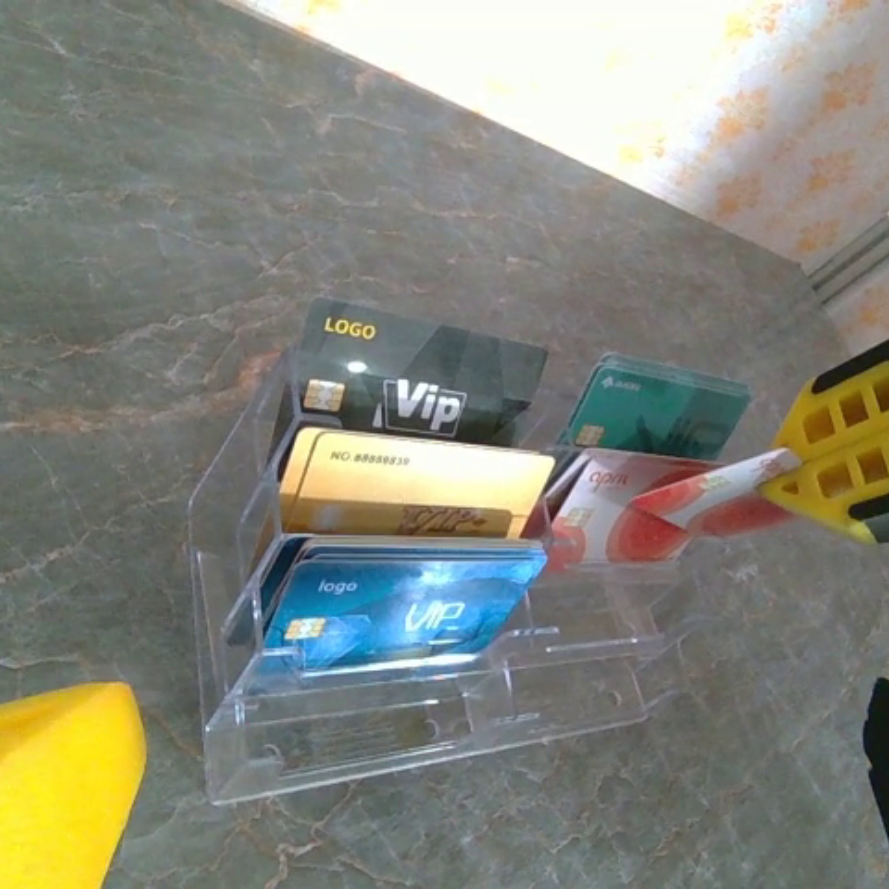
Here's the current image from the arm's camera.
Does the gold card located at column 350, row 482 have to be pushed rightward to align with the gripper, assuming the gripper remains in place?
Yes.
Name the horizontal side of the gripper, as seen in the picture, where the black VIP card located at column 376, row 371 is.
Left.
